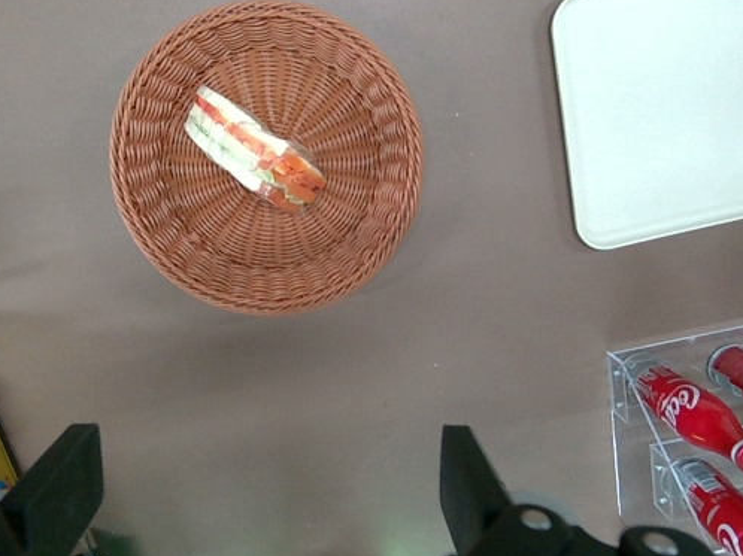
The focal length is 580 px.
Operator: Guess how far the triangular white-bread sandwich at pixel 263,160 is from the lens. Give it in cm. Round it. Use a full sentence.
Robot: Measured from the camera, the triangular white-bread sandwich at pixel 263,160 is 48 centimeters away.
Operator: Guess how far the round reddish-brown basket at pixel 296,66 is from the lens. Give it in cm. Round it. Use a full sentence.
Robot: Measured from the camera, the round reddish-brown basket at pixel 296,66 is 56 centimeters away.
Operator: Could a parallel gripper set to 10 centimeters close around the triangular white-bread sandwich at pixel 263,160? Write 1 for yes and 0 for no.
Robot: 1
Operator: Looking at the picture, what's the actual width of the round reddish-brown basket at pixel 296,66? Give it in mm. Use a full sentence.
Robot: To fit around the round reddish-brown basket at pixel 296,66, the fingers should spread 290 millimeters.
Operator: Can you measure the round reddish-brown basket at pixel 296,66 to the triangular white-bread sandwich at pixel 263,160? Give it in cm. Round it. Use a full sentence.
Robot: The straight-line distance between the round reddish-brown basket at pixel 296,66 and the triangular white-bread sandwich at pixel 263,160 is 14 centimeters.
